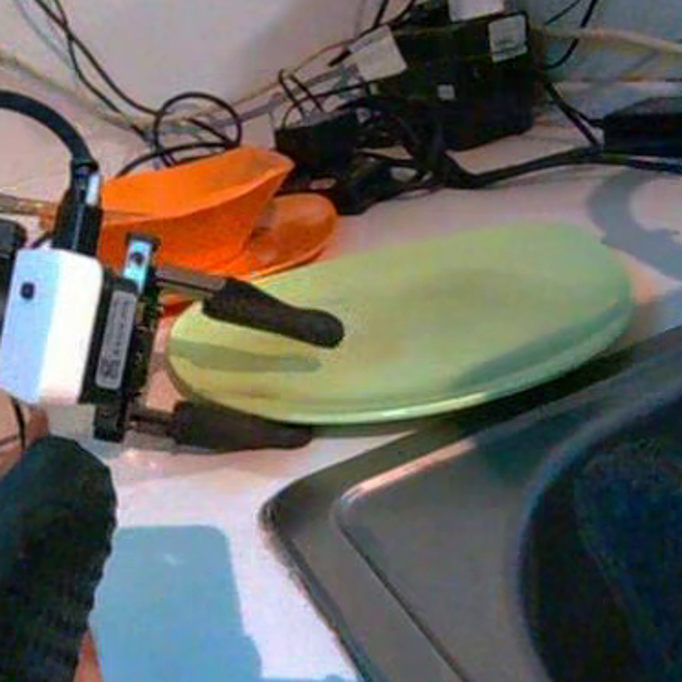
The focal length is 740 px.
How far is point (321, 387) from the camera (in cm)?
33.6
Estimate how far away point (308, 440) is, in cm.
30.1
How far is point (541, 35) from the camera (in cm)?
69.9
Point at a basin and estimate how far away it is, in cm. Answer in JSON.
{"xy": [433, 545], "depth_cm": 23.4}
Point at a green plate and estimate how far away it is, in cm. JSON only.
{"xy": [466, 319], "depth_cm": 36.7}
